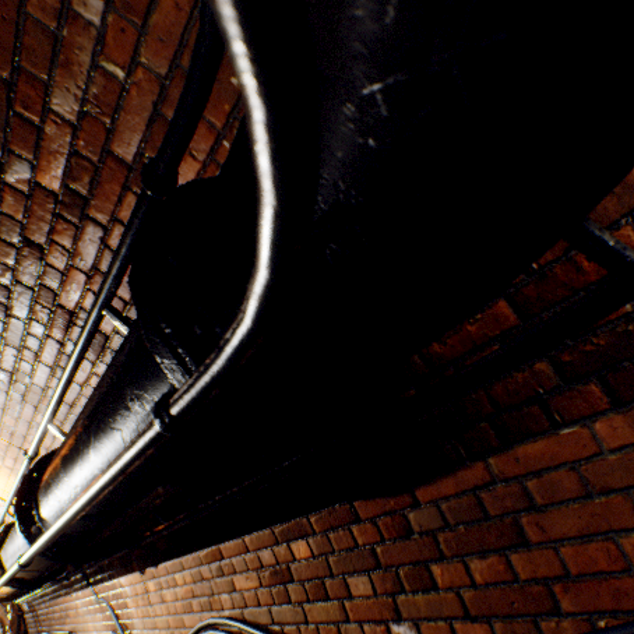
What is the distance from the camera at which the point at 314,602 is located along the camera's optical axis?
1929 mm

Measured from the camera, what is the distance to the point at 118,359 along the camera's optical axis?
3.69 ft

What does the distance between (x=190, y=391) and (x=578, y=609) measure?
47.4 inches

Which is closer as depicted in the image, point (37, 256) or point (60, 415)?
point (37, 256)

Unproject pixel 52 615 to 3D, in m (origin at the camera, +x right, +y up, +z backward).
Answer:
(-4.11, -4.66, -6.73)

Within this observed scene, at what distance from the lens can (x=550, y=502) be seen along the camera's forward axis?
3.79 feet

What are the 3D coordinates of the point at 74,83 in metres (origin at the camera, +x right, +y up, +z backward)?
(-0.68, 0.65, -1.35)

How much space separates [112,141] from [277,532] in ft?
5.78

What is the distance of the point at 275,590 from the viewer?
216 centimetres

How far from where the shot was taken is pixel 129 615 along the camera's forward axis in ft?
12.9

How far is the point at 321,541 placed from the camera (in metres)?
1.86

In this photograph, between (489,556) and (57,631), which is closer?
(489,556)

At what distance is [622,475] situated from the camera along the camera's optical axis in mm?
1028

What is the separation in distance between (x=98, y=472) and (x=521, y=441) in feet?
4.08

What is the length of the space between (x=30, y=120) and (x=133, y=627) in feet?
13.9

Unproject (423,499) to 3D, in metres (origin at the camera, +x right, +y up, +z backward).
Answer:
(0.36, -0.62, -1.45)

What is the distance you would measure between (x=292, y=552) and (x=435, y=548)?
847 millimetres

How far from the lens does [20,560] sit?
200 cm

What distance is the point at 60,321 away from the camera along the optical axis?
220 centimetres

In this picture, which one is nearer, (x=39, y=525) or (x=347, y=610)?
(x=347, y=610)

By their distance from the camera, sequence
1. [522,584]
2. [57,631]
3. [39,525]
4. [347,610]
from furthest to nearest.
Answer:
[57,631], [39,525], [347,610], [522,584]

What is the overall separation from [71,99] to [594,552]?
191cm

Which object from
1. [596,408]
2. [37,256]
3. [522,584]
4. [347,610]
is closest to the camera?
[596,408]
